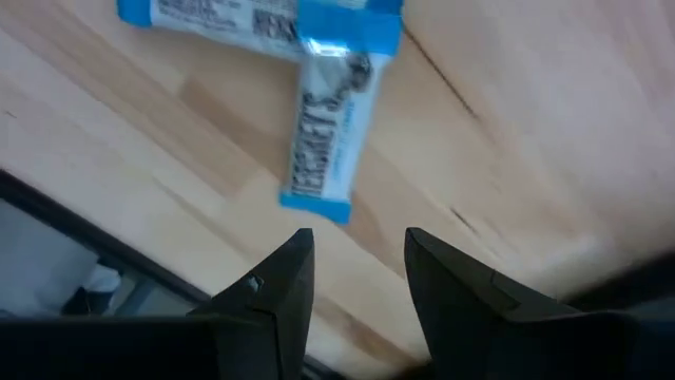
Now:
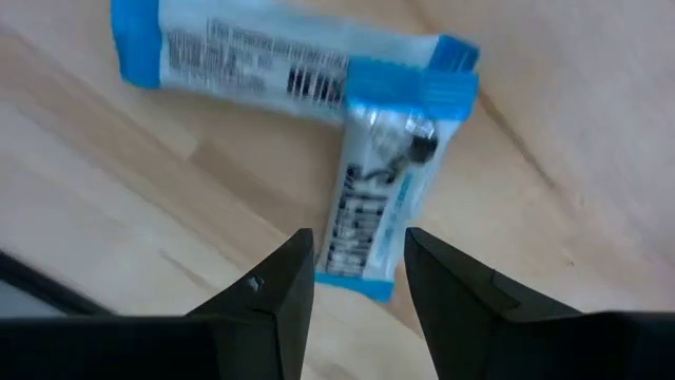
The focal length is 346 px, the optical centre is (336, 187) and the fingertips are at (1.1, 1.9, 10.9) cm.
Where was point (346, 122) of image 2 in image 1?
[299, 58]
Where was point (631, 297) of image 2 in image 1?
[553, 226]
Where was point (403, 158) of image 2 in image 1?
[346, 88]
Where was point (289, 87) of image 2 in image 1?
[254, 26]
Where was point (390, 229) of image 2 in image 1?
[340, 150]
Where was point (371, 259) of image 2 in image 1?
[328, 179]
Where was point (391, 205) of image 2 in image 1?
[339, 129]
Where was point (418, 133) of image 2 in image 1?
[356, 64]
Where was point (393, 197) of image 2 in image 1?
[341, 123]
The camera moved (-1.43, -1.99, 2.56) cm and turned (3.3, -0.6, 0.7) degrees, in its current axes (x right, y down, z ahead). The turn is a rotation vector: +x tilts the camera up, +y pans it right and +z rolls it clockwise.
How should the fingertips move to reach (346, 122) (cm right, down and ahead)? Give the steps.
In image 1: (299, 58)
Lens distortion: small
Corrected for the turn = (299, 58) rotated by (-3.3, 0.6, -0.7) degrees = (302, 81)
Parallax in x = 302 - 346 = -44 px
Pixels from centre = 302 - 336 = -34 px
Depth = (focal length × move right - pixels from centre × move ahead) / parallax = (346 × (-1.43) - (-34) × 2.56) / (-44) = (-494.78 - (-87.04)) / (-44) = -407.74 / (-44) = 9.3 cm
Right of the camera = (x - centre x) × depth / focal length = (346 - 336) × 9.3 / 346 = 0.3 cm
Down from the camera = (y - centre y) × depth / focal length = (122 - 187) × 9.3 / 346 = -1.7 cm
From the fingertips = (right, down, depth) - fingertips = (0.3, -1.7, 9.3) - (1.1, 1.9, 10.9) = (-0.8, -3.6, -1.6) cm
Between the fingers? no
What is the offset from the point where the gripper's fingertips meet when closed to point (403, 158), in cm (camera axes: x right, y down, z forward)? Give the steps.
In image 1: (346, 88)
Lens distortion: small
Corrected for the turn = (346, 88) rotated by (-3.3, 0.6, -0.7) degrees = (348, 109)
Parallax in x = 348 - 403 = -55 px
Pixels from centre = 348 - 336 = 12 px
Depth = (focal length × move right - pixels from centre × move ahead) / parallax = (346 × (-1.43) - 12 × 2.56) / (-55) = (-494.78 - 30.72) / (-55) = -525.5 / (-55) = 9.6 cm
Right of the camera = (x - centre x) × depth / focal length = (403 - 336) × 9.6 / 346 = 1.9 cm
Down from the camera = (y - centre y) × depth / focal length = (158 - 187) × 9.6 / 346 = -0.8 cm
From the fingertips = (right, down, depth) - fingertips = (1.9, -0.8, 9.6) - (1.1, 1.9, 10.9) = (0.8, -2.7, -1.3) cm
Between the fingers? no
